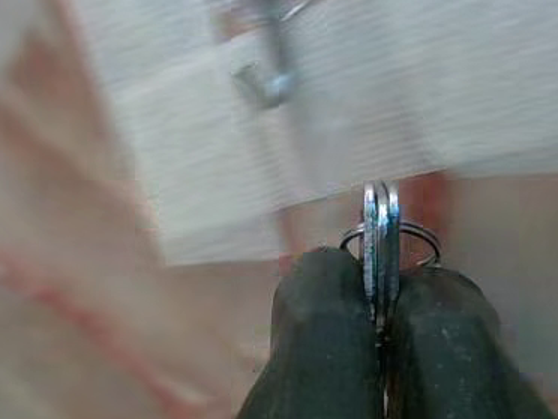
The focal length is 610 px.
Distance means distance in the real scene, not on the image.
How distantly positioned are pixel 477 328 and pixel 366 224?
0.03m

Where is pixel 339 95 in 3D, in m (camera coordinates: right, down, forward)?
(0.012, -0.021, 0.114)

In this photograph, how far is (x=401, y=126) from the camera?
0.11 metres

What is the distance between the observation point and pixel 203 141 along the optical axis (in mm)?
131

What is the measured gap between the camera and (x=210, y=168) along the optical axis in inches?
5.23

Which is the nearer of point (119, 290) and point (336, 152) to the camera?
point (336, 152)

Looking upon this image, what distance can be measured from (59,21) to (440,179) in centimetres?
8.8

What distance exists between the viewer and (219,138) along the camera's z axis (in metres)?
0.13

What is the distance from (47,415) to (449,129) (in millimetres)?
158

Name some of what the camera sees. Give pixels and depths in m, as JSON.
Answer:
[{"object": "keys", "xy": [380, 251], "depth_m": 0.098}]

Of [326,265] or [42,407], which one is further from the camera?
[42,407]

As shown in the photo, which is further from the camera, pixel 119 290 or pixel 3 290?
pixel 3 290

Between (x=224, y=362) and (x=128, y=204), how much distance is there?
45 millimetres

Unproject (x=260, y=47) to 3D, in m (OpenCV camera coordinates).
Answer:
(-0.003, -0.031, 0.118)

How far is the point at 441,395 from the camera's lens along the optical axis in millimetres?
63

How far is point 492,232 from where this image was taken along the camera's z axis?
0.11 m

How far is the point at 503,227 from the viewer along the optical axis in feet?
0.35

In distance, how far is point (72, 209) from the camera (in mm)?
157
